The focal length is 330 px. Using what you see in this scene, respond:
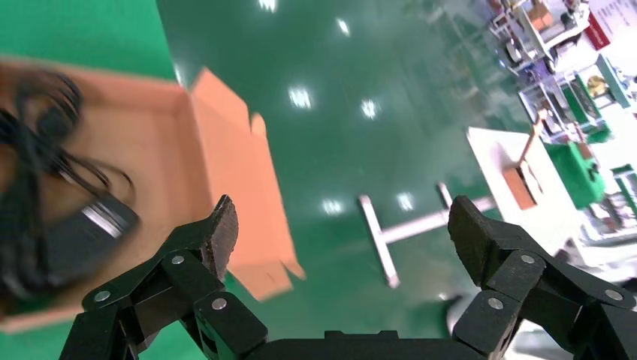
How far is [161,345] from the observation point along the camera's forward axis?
14.36 inches

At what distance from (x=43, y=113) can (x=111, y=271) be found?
18.8 centimetres

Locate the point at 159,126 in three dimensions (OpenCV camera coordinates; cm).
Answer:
(-22.6, -8.1, 45.8)

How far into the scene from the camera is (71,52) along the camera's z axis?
41.5 centimetres

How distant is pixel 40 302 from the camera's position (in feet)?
1.028

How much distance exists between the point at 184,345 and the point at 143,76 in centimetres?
37.0

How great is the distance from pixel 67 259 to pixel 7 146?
13.2cm

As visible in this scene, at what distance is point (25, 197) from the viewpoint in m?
0.321

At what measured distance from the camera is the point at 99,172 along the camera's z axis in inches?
15.26

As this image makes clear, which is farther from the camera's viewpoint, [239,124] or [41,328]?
[239,124]

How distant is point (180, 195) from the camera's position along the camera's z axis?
1.461 ft

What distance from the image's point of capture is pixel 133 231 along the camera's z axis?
38.0 centimetres

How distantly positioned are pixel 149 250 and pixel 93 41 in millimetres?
295

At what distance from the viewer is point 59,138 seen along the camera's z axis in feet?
1.176

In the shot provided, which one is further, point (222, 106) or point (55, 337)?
point (222, 106)

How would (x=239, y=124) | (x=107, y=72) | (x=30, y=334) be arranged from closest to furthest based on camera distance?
(x=30, y=334) < (x=107, y=72) < (x=239, y=124)

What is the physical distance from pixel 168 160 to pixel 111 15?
23.4 cm

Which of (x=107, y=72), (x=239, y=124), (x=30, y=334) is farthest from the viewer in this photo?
(x=239, y=124)

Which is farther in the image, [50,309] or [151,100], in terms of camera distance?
[151,100]

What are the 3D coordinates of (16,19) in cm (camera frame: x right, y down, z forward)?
(-36.2, -19.6, 38.9)

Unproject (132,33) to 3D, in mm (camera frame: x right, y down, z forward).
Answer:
(-281, -225, 484)

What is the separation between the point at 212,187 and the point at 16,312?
224mm

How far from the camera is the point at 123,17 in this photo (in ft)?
1.585
